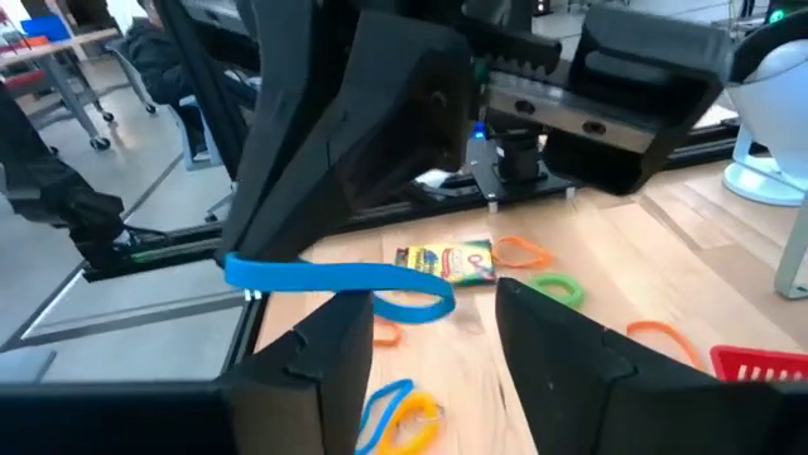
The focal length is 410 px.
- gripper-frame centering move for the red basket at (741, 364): 0.214 m to the right, then 0.126 m down
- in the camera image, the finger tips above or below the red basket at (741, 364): above
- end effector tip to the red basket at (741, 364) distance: 0.278 m
